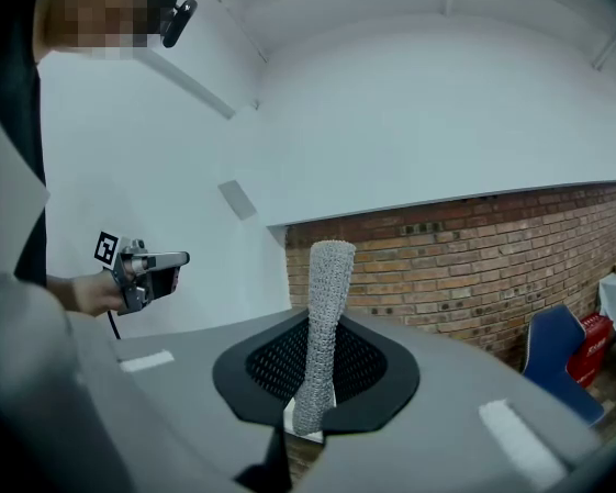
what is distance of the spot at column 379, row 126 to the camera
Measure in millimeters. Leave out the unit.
648
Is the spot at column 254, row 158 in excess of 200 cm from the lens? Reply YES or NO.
NO.
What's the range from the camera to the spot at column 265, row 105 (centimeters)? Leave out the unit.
96.1
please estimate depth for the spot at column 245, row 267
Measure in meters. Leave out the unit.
0.850
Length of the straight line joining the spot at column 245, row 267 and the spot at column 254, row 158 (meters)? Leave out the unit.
0.648
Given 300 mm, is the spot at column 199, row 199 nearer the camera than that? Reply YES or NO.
NO.
